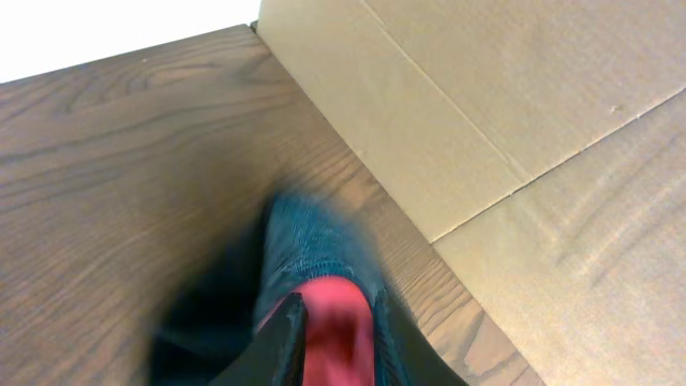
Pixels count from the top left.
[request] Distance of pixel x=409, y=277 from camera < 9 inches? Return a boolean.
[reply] False
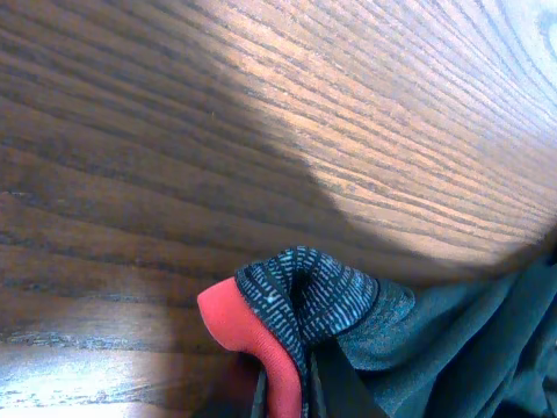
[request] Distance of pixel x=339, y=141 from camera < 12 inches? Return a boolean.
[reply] True
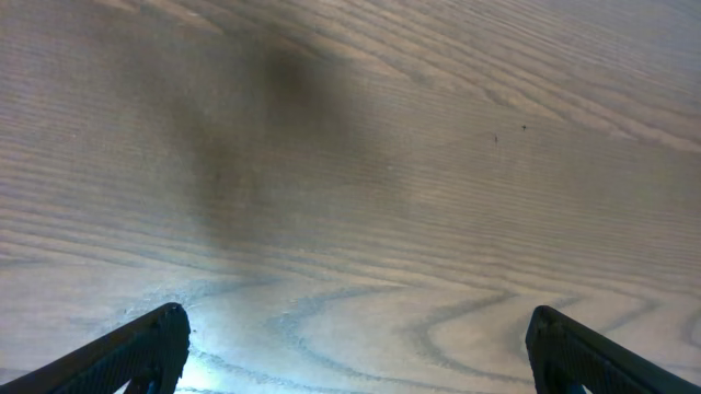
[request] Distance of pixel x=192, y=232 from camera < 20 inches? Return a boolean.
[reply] True
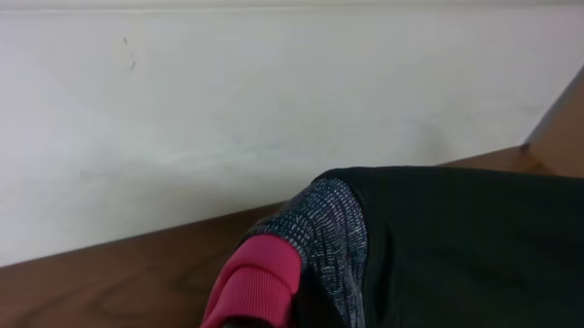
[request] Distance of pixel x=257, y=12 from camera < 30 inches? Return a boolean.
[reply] True
